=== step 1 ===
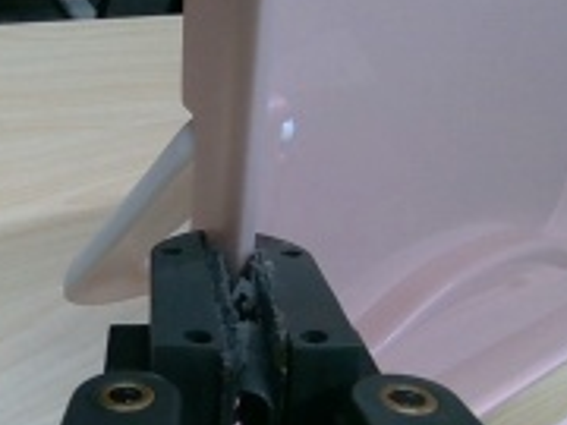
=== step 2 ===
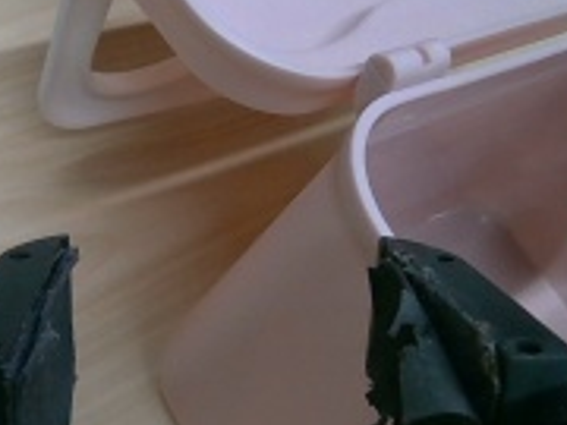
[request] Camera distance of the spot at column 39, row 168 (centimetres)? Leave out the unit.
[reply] 24.6
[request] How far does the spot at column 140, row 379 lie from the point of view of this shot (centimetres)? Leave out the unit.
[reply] 22.4
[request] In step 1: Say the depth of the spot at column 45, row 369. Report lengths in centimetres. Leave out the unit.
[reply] 28.1
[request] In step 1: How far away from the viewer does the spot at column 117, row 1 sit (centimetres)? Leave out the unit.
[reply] 184.3
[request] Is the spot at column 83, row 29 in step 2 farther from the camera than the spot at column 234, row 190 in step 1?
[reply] yes
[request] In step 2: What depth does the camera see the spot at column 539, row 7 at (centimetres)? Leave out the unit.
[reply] 24.4
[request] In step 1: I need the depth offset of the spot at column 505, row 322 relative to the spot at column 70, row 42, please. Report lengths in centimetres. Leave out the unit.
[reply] -23.5
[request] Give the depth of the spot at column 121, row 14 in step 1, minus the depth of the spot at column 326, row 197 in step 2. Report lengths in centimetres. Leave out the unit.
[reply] 166.1
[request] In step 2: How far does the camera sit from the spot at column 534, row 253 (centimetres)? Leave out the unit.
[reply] 34.9
